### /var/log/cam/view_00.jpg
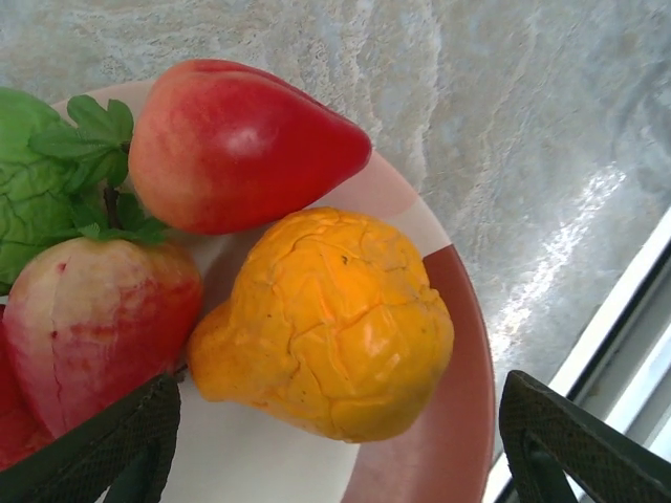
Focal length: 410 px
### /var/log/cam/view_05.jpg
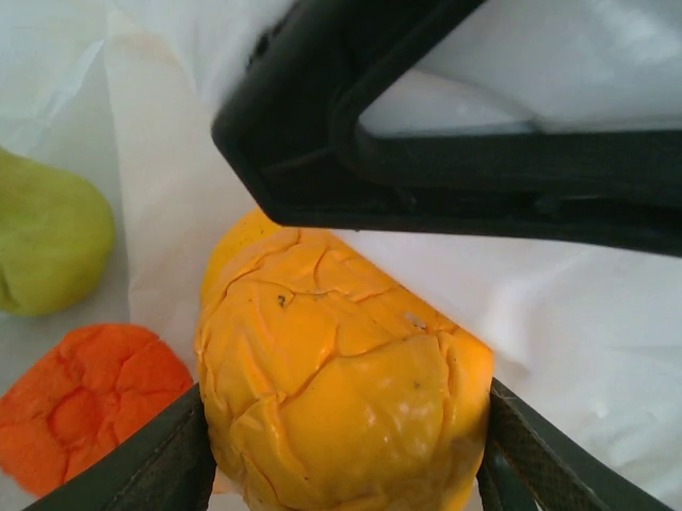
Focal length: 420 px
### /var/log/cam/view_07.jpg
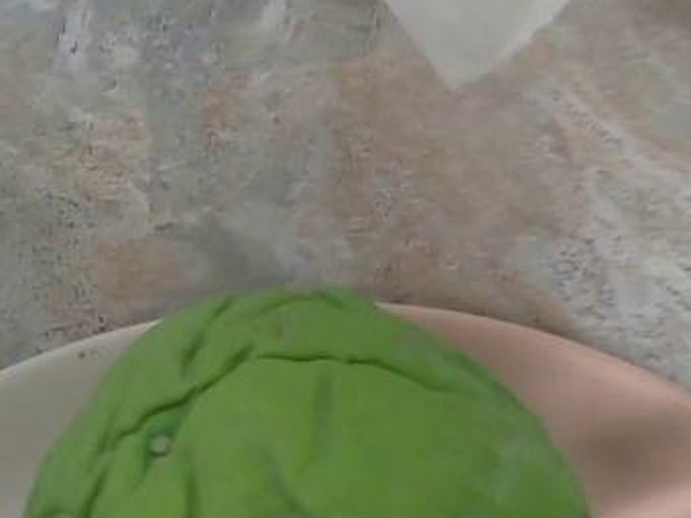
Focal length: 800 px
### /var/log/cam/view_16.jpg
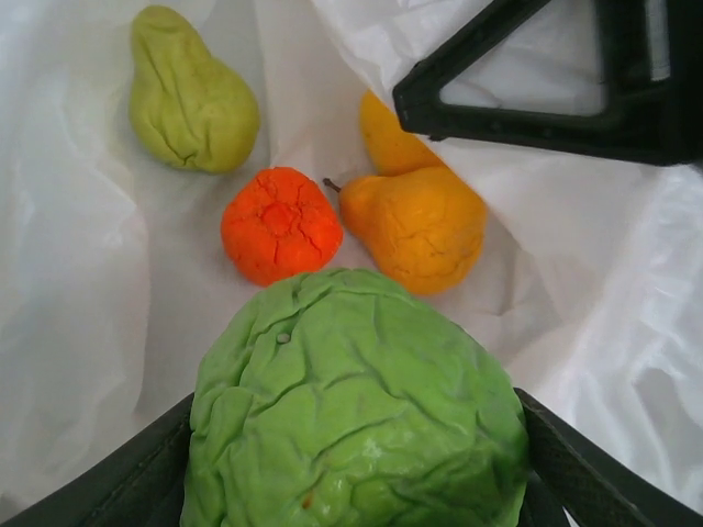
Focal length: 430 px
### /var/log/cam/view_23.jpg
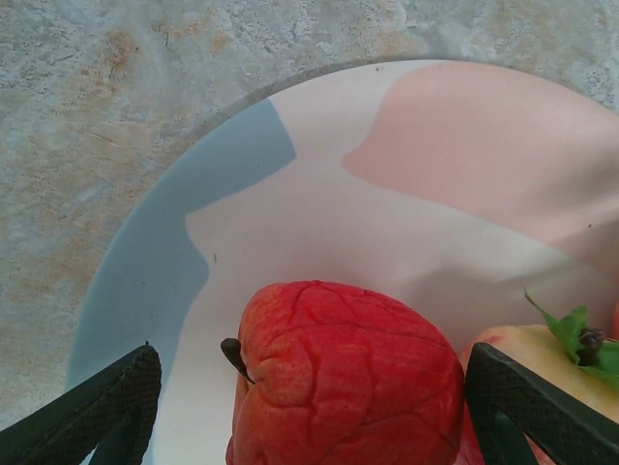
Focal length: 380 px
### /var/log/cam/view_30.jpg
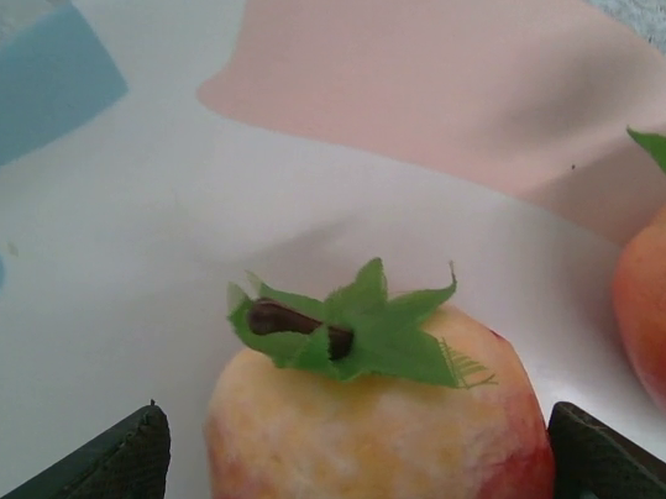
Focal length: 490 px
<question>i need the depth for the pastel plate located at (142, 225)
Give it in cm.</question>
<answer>11.4 centimetres</answer>
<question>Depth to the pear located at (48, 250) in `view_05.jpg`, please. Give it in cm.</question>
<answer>14.6 centimetres</answer>
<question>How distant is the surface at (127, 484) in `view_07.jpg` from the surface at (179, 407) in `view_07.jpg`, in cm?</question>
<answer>0.9 centimetres</answer>
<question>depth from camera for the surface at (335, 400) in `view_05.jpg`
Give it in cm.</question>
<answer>6.8 centimetres</answer>
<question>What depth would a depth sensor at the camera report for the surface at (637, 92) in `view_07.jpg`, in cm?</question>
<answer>13.9 centimetres</answer>
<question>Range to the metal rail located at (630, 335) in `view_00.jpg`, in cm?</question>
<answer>15.6 centimetres</answer>
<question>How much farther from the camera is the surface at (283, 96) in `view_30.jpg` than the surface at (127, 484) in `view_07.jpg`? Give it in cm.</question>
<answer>4.0 centimetres</answer>
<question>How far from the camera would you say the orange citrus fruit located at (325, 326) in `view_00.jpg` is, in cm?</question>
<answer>9.7 centimetres</answer>
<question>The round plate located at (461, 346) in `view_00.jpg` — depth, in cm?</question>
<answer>15.7 centimetres</answer>
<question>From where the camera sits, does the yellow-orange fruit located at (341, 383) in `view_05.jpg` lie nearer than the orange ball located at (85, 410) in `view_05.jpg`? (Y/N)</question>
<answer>Y</answer>
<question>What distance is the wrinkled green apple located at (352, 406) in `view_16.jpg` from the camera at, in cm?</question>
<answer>6.4 centimetres</answer>
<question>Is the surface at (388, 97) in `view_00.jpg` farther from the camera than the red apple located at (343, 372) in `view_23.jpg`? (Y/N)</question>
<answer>Y</answer>
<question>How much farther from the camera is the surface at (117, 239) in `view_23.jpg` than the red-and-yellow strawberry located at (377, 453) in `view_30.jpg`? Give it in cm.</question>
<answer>5.6 centimetres</answer>
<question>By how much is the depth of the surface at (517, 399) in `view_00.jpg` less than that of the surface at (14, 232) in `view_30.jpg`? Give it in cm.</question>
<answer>2.7 centimetres</answer>
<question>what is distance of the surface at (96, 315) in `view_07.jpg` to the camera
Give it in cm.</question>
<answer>13.5 centimetres</answer>
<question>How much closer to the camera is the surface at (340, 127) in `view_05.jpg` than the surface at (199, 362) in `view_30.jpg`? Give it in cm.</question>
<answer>6.8 centimetres</answer>
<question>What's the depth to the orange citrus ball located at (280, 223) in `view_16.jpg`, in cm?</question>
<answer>21.0 centimetres</answer>
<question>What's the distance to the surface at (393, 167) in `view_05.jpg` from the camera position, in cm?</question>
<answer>4.6 centimetres</answer>
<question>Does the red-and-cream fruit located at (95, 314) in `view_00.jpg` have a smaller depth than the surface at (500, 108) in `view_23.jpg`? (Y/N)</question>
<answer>Y</answer>
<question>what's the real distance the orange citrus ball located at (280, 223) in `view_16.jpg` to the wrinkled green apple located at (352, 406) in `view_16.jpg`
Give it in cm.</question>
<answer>15.5 centimetres</answer>
